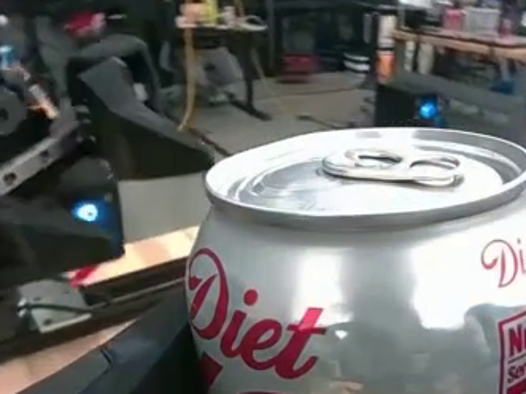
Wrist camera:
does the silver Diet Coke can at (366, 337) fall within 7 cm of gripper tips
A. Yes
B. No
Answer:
A
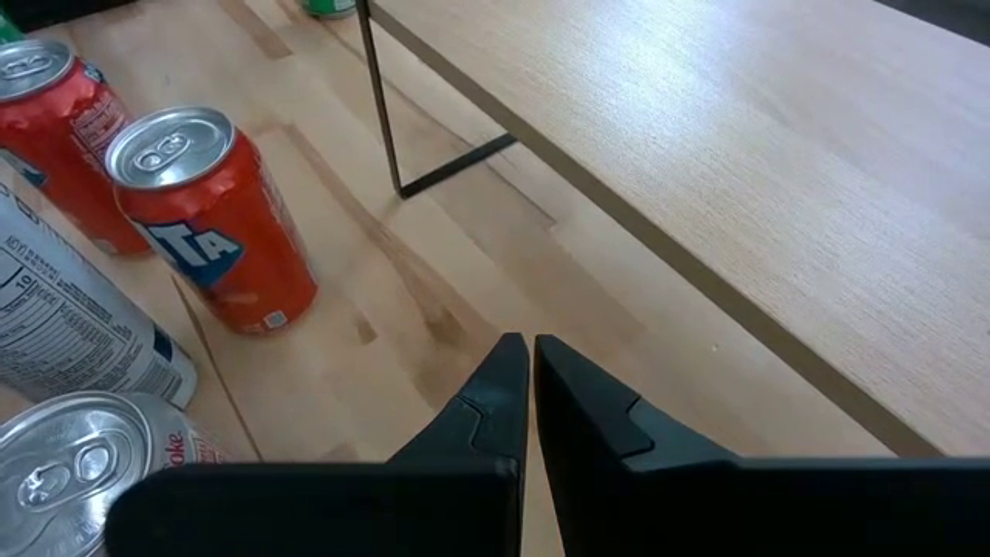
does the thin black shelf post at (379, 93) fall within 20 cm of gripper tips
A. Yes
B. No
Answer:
B
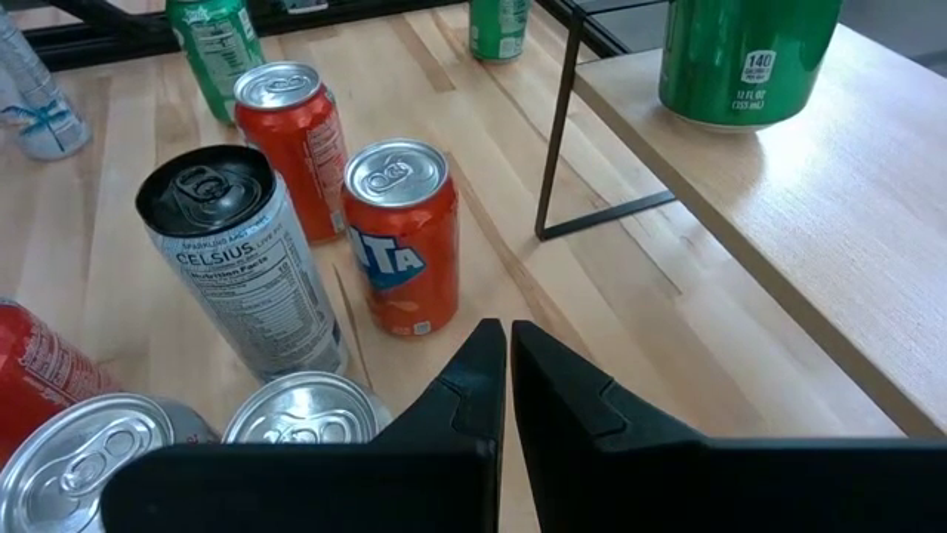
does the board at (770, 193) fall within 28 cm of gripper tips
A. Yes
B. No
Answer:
A
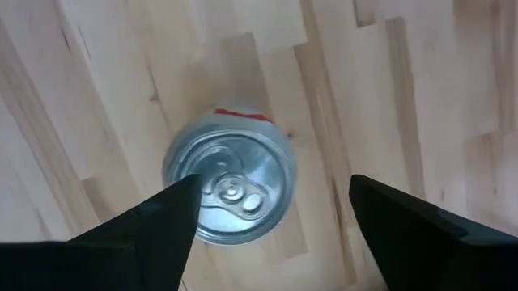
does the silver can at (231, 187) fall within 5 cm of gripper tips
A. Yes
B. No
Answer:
A
